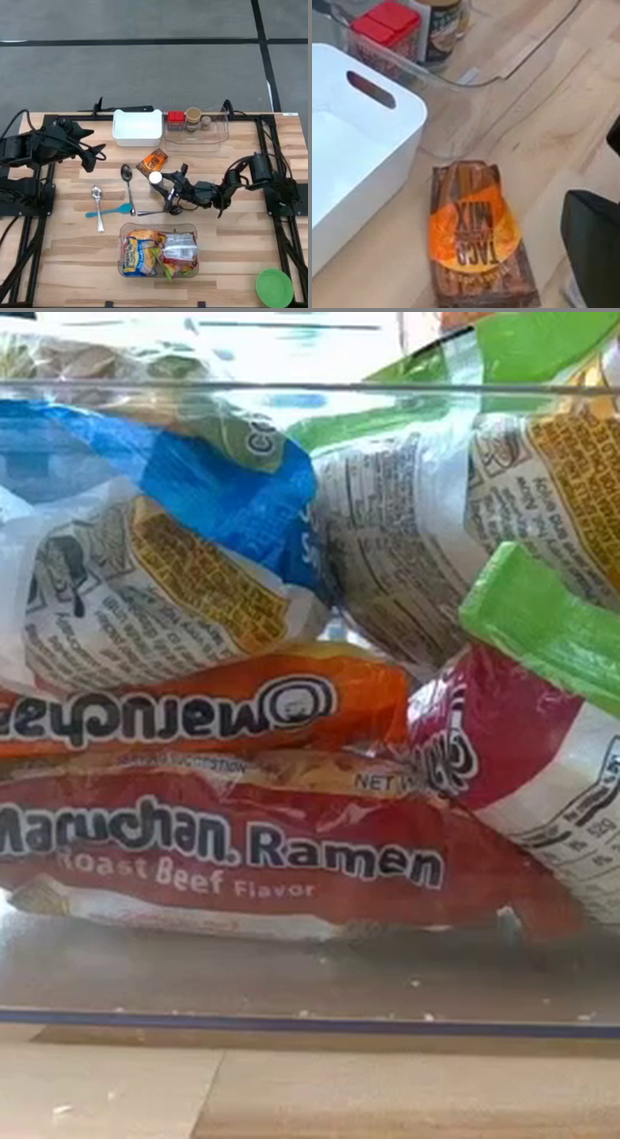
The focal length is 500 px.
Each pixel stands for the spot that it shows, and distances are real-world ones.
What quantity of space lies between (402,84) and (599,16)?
0.341 meters

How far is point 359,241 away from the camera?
1.349 ft

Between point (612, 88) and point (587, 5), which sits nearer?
point (612, 88)

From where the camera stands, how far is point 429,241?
0.417 meters

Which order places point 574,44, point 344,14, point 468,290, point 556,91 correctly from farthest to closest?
point 574,44, point 556,91, point 344,14, point 468,290

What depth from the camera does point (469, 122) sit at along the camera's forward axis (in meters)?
0.500

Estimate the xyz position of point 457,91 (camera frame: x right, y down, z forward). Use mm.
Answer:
(-8, -50, 399)

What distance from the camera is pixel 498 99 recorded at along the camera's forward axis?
0.540 metres

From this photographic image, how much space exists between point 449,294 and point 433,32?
25.8 cm

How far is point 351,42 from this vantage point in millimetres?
441

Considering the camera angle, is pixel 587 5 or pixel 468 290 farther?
pixel 587 5

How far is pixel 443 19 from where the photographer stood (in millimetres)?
498

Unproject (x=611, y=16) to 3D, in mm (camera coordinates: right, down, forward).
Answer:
(183, -178, 666)

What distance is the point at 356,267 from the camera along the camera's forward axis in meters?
0.396

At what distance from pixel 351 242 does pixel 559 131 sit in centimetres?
24.1

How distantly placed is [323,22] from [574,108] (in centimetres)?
165.5

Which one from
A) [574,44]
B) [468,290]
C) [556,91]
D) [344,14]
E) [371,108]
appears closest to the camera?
[468,290]

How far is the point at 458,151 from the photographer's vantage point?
0.486m

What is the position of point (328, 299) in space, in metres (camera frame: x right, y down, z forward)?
(-0.106, 0.112, 0.376)

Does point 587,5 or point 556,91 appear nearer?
point 556,91

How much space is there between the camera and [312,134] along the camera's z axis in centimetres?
46.5

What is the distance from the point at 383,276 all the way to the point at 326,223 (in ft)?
0.264

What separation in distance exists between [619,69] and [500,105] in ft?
0.523
